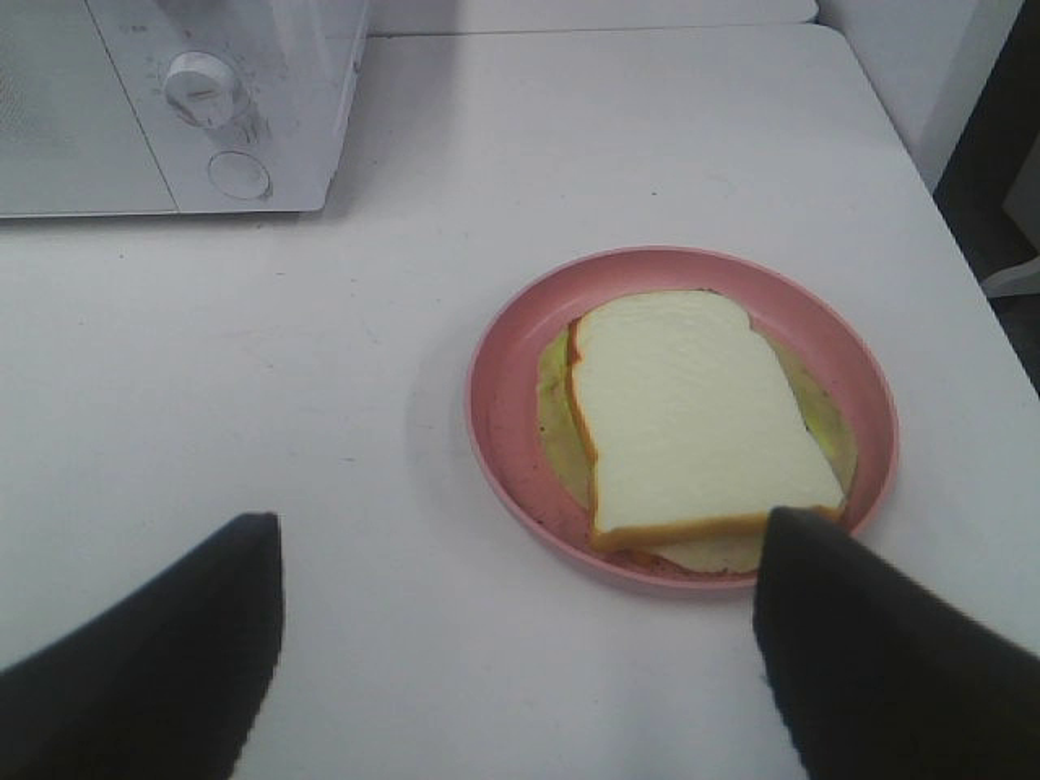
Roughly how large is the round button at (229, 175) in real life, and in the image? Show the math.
Real size ≈ 3.6 cm
Edges: (208, 175), (268, 175)
Size in the image = 268 - 208 = 60 px
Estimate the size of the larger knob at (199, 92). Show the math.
Real size ≈ 3.7 cm
Edges: (178, 111), (229, 67)
Size in the image = sqrt((229 - 178)^2 + (111 - 67)^2) = 67 px
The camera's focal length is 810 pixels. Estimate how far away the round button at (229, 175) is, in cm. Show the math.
Depth = focal length * real size / size in the image = 810 * 3.6 / 60 = 48.6 cm
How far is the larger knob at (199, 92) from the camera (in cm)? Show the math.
Depth = focal length * real size / size in the image = 810 * 3.7 / 67 = 44.7 cm
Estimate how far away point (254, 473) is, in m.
0.415
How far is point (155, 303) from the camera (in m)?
0.496
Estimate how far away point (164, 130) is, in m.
0.474
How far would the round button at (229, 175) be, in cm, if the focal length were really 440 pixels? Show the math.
Depth = focal length * real size / size in the image = 440 * 3.6 / 60 = 26.4 cm
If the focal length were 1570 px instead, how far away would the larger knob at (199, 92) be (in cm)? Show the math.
Depth = focal length * real size / size in the image = 1570 * 3.7 / 67 = 86.7 cm
